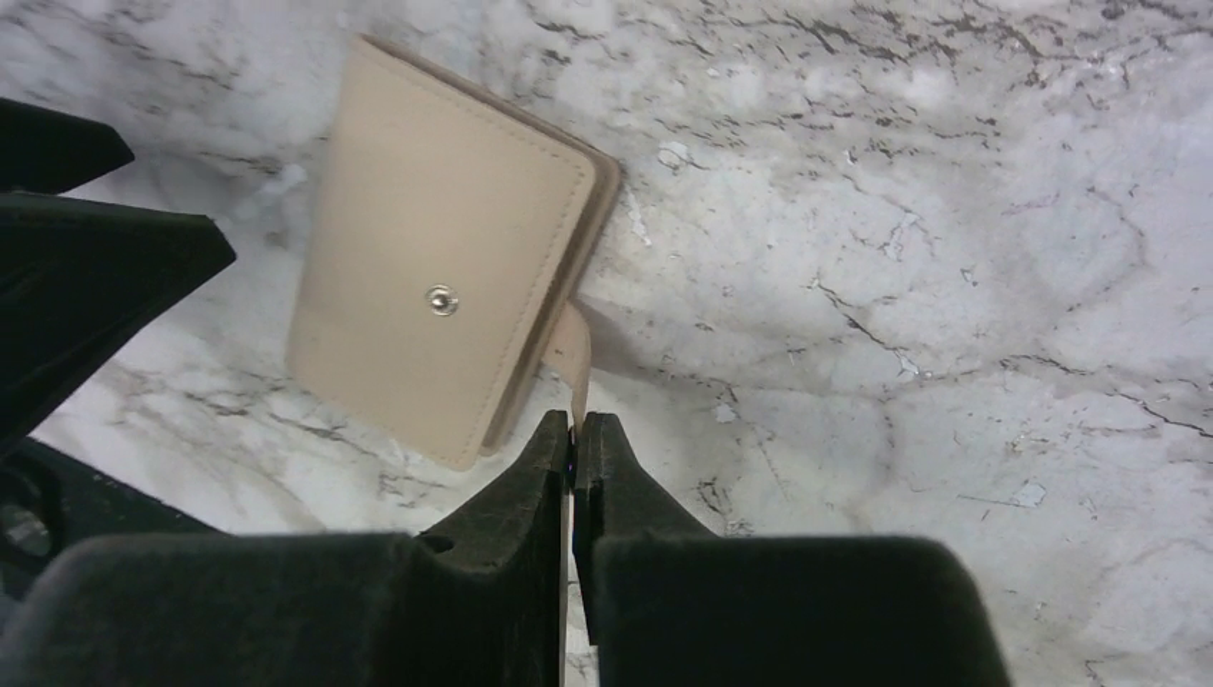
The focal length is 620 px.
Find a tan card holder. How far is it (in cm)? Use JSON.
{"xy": [465, 203], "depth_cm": 16.0}
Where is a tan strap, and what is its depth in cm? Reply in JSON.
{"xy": [567, 354], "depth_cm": 18.0}
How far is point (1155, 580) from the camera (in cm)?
16.3
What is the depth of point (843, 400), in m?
0.17
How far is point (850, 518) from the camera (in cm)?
18.2
